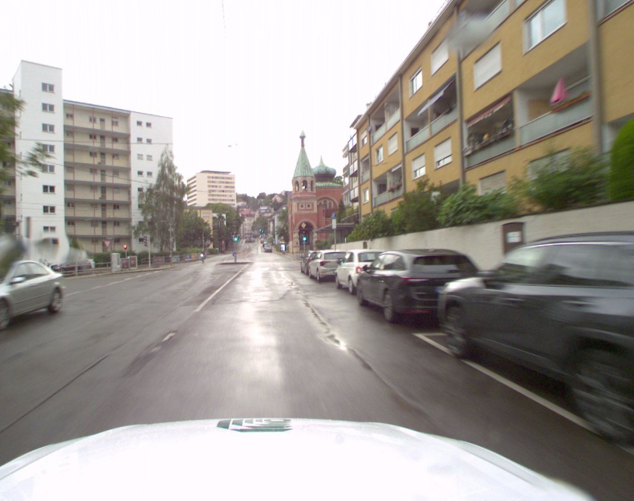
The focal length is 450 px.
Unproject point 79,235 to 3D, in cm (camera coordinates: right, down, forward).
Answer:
(-3724, -226, 6545)

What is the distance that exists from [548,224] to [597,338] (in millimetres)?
9752

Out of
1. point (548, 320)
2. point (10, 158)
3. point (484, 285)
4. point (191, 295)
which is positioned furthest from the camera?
point (191, 295)

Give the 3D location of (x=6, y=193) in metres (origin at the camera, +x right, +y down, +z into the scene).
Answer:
(-7.68, -1.39, 10.06)

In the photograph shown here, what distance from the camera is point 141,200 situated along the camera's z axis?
71181 mm

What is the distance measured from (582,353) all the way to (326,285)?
51.9 ft

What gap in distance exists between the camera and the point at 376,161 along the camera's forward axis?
136 ft

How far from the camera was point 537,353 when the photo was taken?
4798 millimetres

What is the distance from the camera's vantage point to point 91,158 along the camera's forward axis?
6702 cm

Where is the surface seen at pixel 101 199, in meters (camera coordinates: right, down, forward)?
(-34.77, -8.13, 67.88)

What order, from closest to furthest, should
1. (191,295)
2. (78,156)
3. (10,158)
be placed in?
(10,158), (191,295), (78,156)

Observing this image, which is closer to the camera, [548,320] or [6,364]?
[548,320]

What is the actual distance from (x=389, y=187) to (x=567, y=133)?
69.9ft

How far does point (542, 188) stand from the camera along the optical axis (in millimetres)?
12837

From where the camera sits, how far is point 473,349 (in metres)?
6.30

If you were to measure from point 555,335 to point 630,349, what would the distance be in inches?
32.6

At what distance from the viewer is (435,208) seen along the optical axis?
20.4 metres

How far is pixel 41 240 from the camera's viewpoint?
49.0 metres

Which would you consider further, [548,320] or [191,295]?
[191,295]

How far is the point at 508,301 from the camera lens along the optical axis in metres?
5.37

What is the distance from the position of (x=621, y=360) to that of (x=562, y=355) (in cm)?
67

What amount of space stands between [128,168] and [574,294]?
2929 inches
